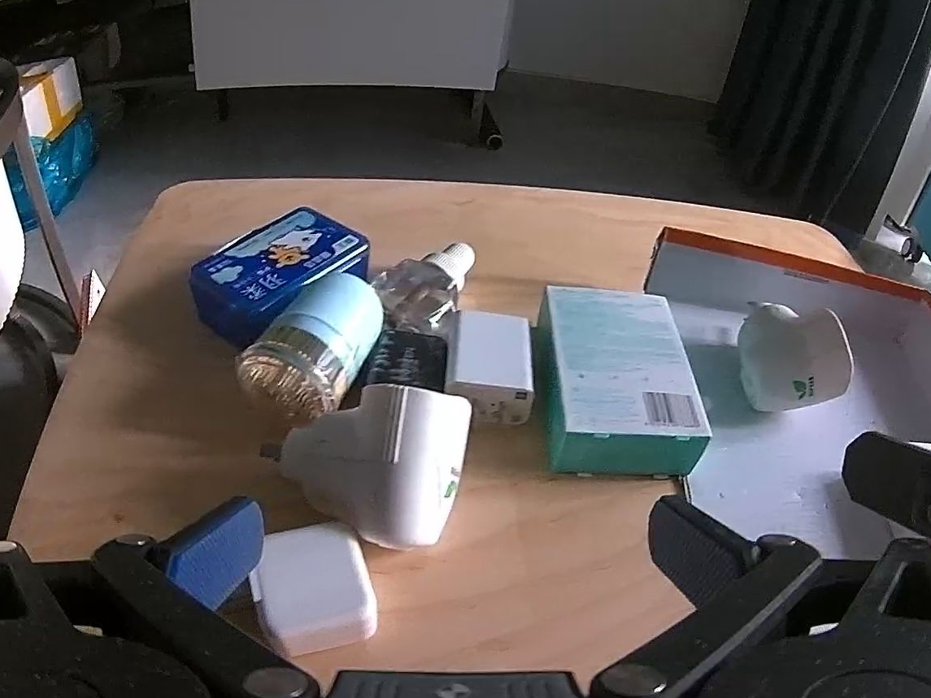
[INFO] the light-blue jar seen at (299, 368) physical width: 4.2 centimetres
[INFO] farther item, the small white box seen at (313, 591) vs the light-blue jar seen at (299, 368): The light-blue jar
